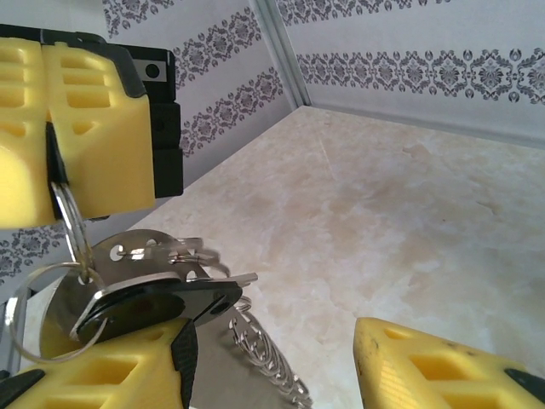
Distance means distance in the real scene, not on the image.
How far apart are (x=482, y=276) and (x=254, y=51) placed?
0.645 m

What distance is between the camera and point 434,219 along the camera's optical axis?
0.392 meters

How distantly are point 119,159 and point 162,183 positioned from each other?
74mm

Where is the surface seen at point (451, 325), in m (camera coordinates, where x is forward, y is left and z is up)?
(0.297, -0.160, -0.105)

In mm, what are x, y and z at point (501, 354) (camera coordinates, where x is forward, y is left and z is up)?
(266, -183, -117)

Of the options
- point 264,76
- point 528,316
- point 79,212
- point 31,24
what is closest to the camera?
point 79,212

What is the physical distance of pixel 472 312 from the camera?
299 mm

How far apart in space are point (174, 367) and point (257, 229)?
0.437 meters

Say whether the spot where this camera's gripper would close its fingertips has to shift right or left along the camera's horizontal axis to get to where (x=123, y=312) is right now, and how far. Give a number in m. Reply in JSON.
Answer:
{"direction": "left", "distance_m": 0.034}

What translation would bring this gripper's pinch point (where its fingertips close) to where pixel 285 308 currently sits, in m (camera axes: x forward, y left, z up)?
(0.290, -0.014, -0.079)

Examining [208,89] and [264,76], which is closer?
[208,89]

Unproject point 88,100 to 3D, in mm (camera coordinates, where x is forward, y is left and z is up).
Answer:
(89, 49, 29)

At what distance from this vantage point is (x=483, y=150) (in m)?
0.444

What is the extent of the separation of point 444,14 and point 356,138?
0.219 m

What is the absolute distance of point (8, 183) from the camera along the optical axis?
6.8cm

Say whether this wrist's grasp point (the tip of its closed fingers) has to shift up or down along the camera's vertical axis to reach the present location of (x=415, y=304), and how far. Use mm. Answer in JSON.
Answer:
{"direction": "down", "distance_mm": 59}

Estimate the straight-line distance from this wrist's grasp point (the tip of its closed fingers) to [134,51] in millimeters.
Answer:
132

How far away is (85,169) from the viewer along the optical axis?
7.3 centimetres

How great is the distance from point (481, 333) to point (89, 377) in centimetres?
31.3

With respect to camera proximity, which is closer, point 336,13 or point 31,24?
point 31,24

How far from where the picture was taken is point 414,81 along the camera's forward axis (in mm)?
546

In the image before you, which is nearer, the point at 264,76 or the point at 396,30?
the point at 396,30

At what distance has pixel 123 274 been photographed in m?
0.079

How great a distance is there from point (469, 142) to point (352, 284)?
27.5cm

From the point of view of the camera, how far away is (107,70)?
102 millimetres

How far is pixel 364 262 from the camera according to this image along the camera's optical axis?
387mm

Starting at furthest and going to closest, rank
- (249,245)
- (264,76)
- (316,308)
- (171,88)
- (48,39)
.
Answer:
(264,76)
(249,245)
(316,308)
(171,88)
(48,39)
